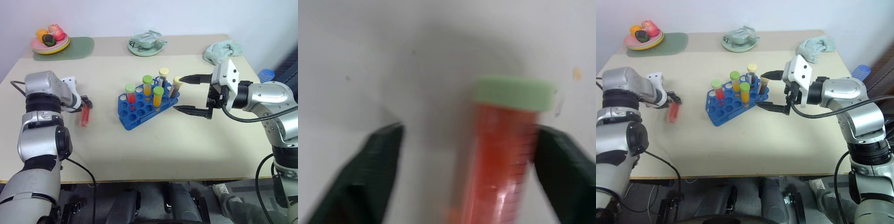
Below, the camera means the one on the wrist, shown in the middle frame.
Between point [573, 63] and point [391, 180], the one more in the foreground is point [391, 180].
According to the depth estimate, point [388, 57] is 95 mm from the camera.
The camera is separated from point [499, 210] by 87 mm.
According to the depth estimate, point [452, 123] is 101 mm from the camera.
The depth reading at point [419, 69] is 97 mm.
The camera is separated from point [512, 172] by 83 mm.
